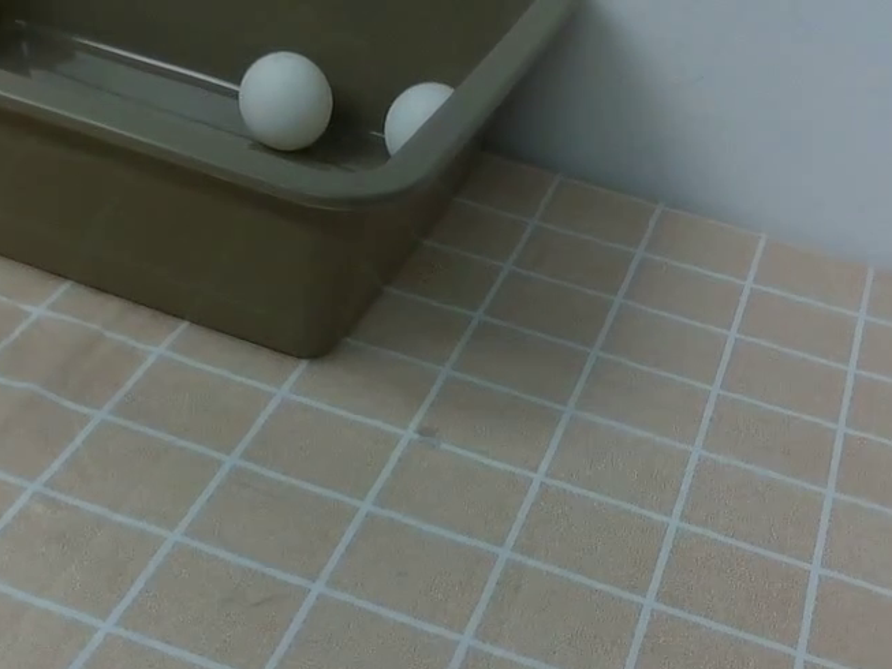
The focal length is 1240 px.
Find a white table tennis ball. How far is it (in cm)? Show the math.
Pixel: (283, 86)
Edge pixels: (239, 101), (332, 101)
Size in pixels = 332 - 239 = 93 px
True size ≈ 4.0 cm
Depth = focal length * true size / size in pixels = 1240 * 4.0 / 93 = 53.3 cm
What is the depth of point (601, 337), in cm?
48.4
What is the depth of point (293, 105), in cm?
52.7
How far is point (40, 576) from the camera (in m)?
0.364
